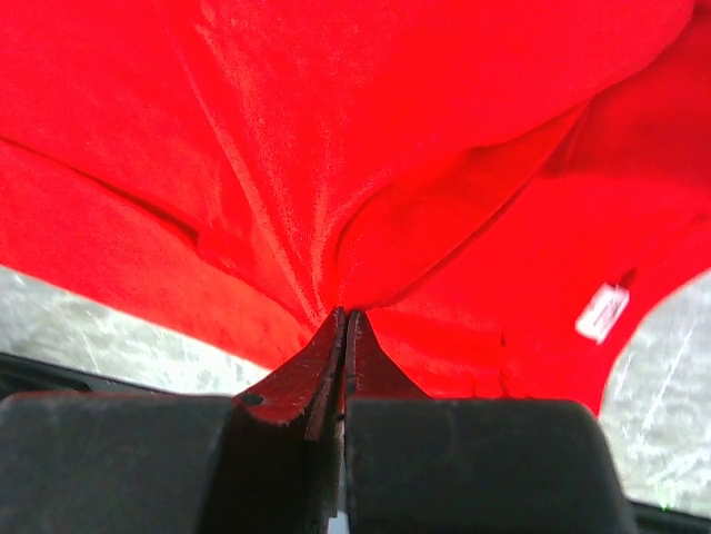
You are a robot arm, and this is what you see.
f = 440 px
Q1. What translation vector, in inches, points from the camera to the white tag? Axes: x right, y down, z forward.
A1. 4.5, 0.9, 8.3

